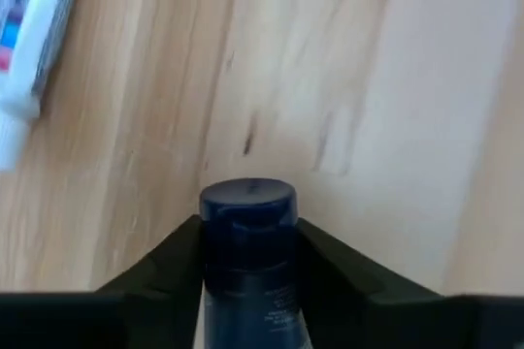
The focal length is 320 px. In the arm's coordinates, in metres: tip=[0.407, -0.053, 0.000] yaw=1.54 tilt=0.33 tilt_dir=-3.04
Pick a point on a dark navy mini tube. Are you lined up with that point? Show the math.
Dark navy mini tube: pixel (248, 206)
Where the gripper would land: (248, 230)
Gap right in the picture ≈ -0.001 m
Gap up in the picture ≈ 0.011 m
Picture right, in the arm's axes = (cos(yaw), sin(yaw)) = (cos(1.54), sin(1.54)) = (0.031, 1.000)
Picture up, in the arm's axes = (-sin(yaw), cos(yaw)) = (-1.000, 0.031)
Move = gap right · picture right + gap up · picture up = -0.001 · (0.031, 1.000) + 0.011 · (-1.000, 0.031) = (-0.011, -0.001) m
Goal = tip + move = (0.407, -0.053) + (-0.011, -0.001) = (0.396, -0.054) m
Length of the move = √((-0.011)² + (-0.001)²) = 0.011 m
Lined up (within 0.02 m)? 0.011 < 0.02, so yes
